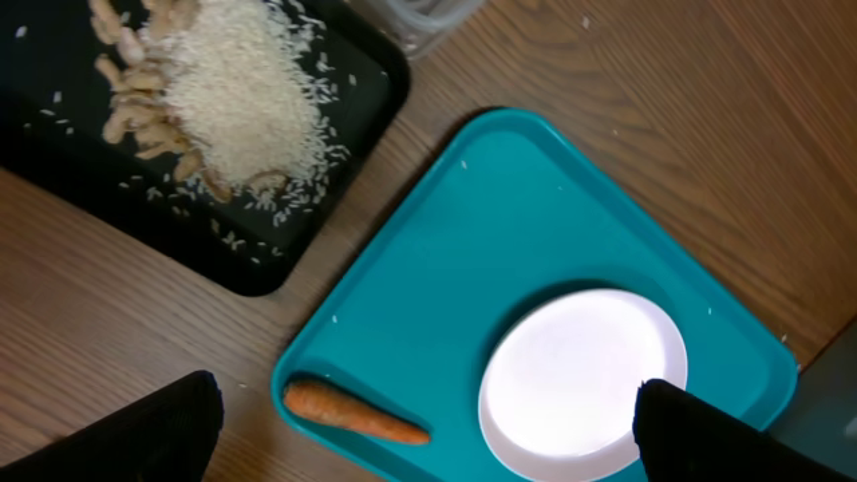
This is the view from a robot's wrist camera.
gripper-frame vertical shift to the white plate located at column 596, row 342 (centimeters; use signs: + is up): -16.9
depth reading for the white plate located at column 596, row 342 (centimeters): 37.2
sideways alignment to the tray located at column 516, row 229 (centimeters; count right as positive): 6.7
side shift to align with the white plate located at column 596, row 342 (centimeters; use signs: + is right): 14.3
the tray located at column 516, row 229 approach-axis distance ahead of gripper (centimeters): 23.8
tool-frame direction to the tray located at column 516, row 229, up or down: down
